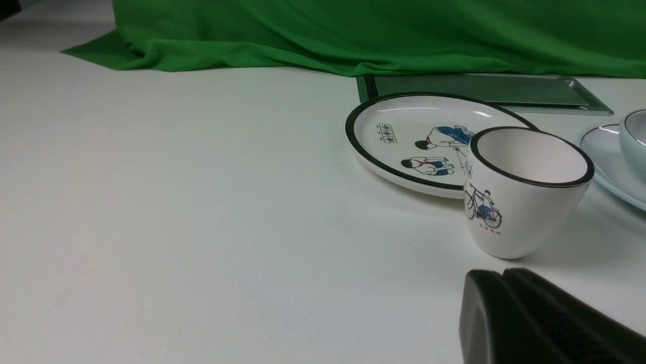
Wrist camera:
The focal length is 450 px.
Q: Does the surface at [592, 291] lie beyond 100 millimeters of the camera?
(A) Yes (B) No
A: (A)
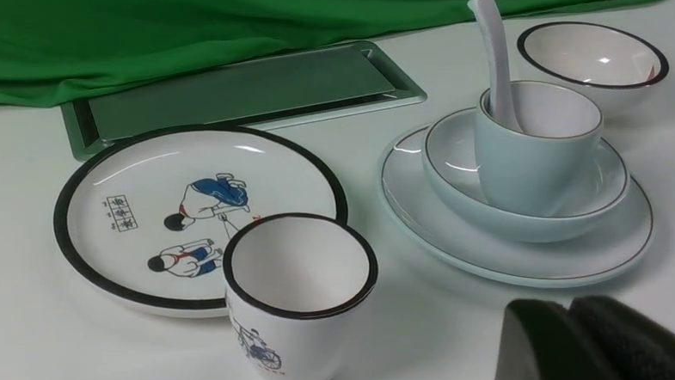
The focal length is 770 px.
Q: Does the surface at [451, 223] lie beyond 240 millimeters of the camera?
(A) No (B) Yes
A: (B)
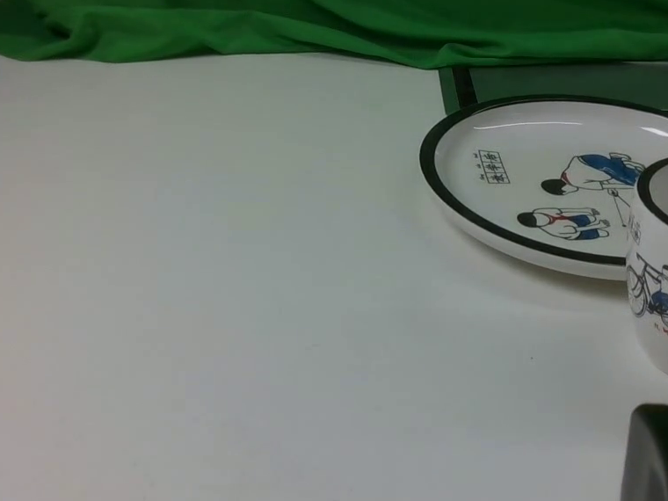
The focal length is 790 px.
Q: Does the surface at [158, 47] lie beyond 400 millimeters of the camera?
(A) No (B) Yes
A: (B)
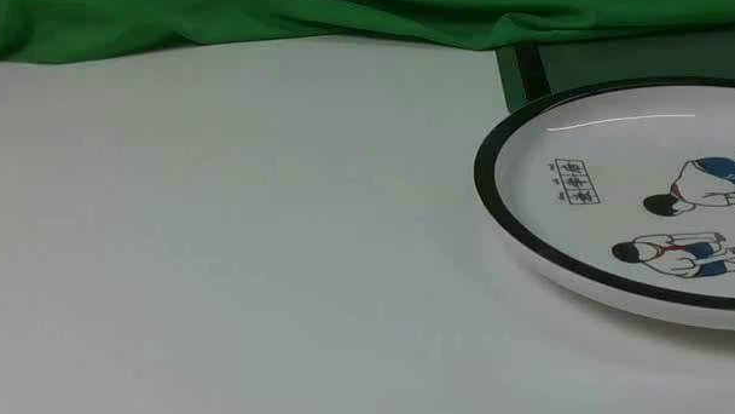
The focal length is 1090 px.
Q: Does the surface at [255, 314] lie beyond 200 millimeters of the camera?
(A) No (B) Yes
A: (B)
